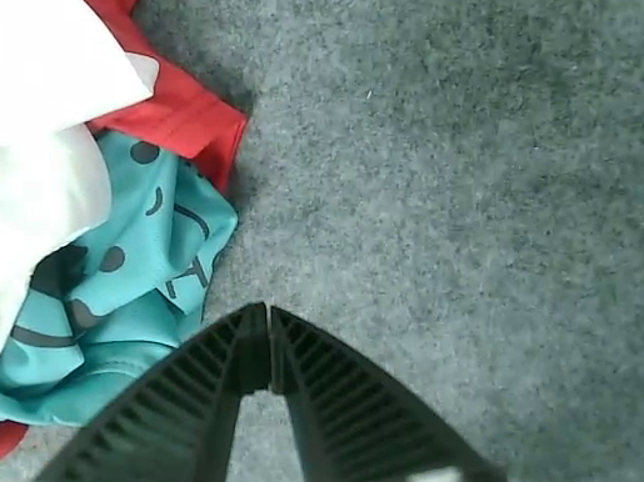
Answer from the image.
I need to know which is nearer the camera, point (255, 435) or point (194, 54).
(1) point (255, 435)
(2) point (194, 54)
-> 2
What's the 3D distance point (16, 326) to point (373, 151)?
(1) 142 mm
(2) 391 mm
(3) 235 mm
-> 1
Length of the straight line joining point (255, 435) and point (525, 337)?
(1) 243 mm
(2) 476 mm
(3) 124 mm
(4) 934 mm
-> 3
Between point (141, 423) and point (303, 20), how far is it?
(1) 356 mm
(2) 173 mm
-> 2
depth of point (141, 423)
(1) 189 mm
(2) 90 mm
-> 2
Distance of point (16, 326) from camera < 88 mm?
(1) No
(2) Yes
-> 1
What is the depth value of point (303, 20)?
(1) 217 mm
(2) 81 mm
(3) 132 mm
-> 1
